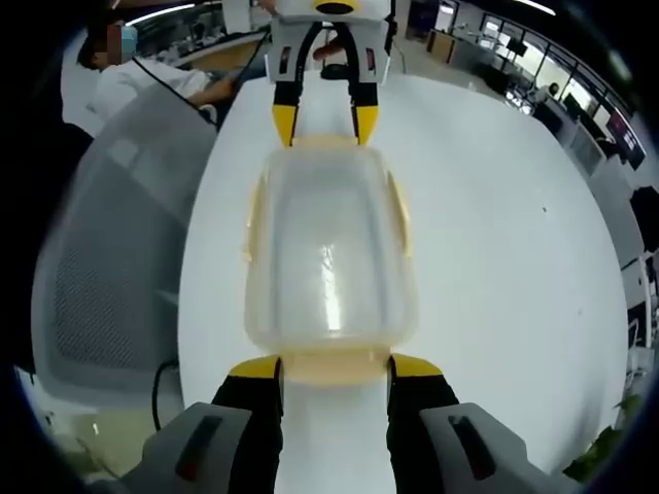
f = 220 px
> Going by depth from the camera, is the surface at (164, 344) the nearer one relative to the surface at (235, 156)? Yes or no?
Yes
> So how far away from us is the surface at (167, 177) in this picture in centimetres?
~23.7 centimetres
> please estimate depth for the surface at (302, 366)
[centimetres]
~11.3 centimetres
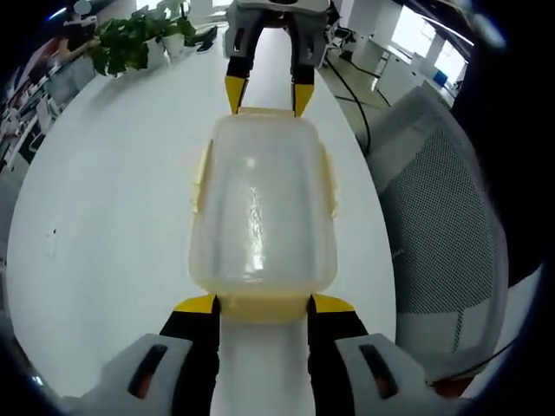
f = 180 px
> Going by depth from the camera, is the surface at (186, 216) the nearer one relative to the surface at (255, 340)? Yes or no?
No
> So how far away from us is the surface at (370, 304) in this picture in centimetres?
~18.4 centimetres
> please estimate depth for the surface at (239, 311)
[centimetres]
~10.6 centimetres
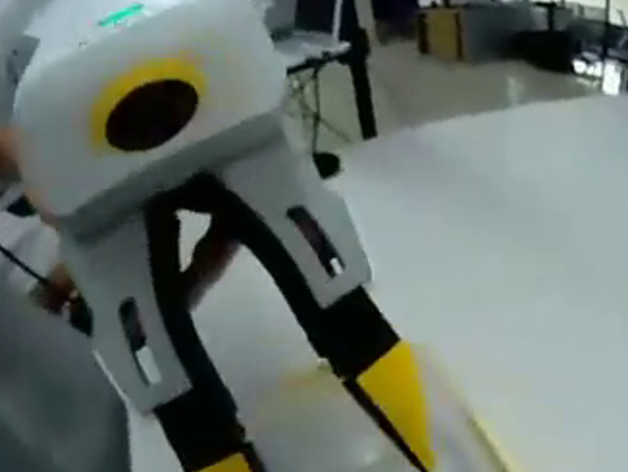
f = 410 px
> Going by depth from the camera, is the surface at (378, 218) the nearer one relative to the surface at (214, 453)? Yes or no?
No
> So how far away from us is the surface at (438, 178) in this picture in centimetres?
~49.2 centimetres
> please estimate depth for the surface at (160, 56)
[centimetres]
~8.1 centimetres
